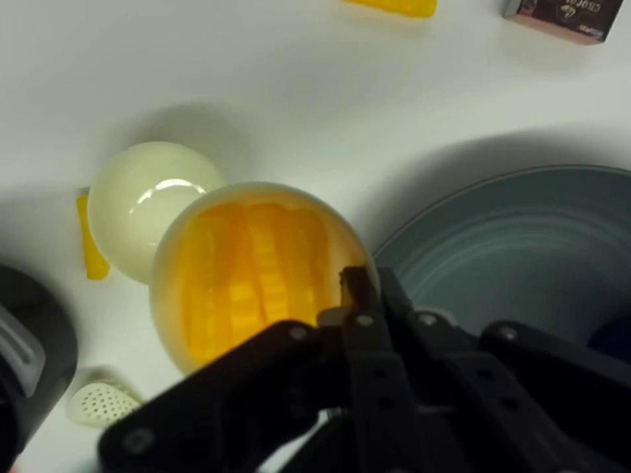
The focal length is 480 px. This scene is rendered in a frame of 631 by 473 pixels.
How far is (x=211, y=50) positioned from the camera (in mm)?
263

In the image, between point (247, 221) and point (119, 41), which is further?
point (119, 41)

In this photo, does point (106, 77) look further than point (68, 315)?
No

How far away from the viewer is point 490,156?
0.29m

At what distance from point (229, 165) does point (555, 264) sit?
0.21 metres

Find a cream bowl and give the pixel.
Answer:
(161, 295)

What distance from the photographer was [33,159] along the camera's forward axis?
274mm

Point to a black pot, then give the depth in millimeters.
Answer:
(44, 308), 277 millimeters

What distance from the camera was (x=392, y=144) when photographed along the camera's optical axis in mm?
284

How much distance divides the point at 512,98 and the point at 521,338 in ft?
0.65

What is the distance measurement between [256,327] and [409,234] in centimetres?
13.4

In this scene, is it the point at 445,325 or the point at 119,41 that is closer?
the point at 445,325

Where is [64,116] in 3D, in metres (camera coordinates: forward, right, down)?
(0.268, -0.144, -0.069)

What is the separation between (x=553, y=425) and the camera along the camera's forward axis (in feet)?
0.28

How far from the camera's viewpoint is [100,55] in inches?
10.21

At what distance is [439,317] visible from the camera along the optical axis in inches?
5.24

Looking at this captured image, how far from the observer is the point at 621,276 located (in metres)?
0.31

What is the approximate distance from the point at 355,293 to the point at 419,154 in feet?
0.53

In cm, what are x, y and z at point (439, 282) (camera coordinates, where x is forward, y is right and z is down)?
(30.8, 7.7, 2.9)
